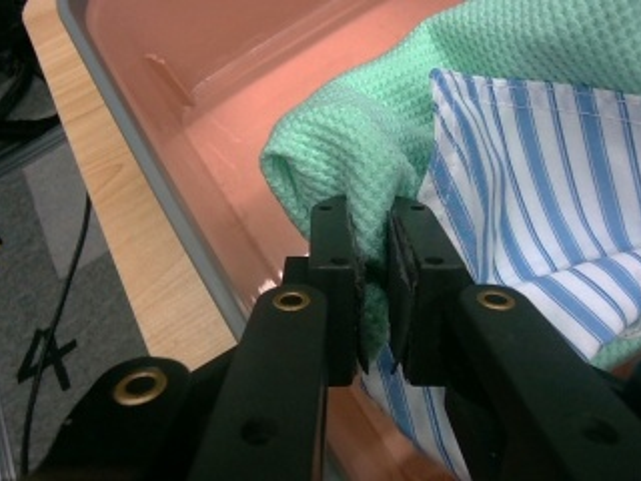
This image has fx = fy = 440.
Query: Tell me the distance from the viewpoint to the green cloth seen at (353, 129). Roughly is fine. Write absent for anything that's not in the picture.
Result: 103 mm
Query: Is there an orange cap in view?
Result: No
